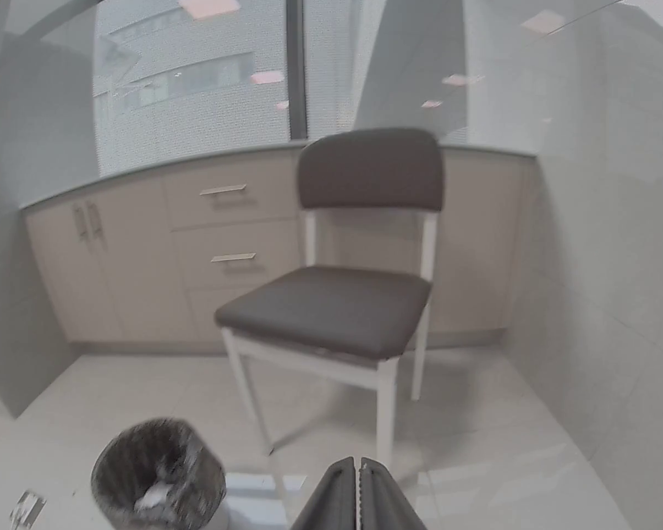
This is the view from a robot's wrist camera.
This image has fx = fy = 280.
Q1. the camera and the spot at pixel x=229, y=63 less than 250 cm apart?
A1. Yes.

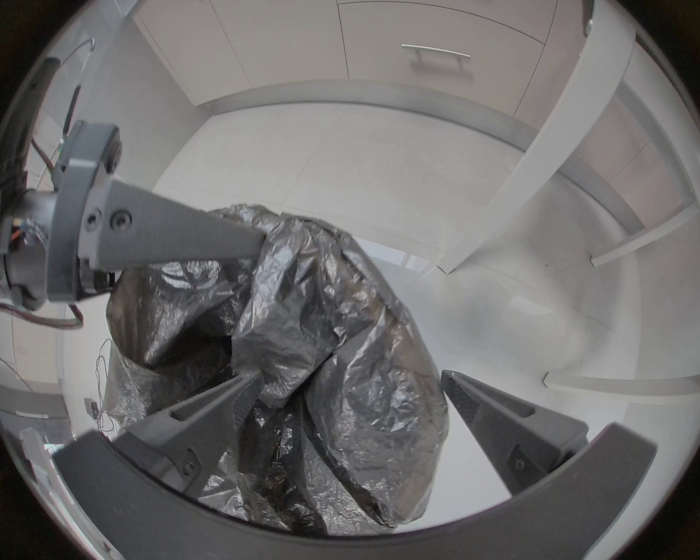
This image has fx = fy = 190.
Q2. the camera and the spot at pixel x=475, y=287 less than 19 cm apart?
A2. No.

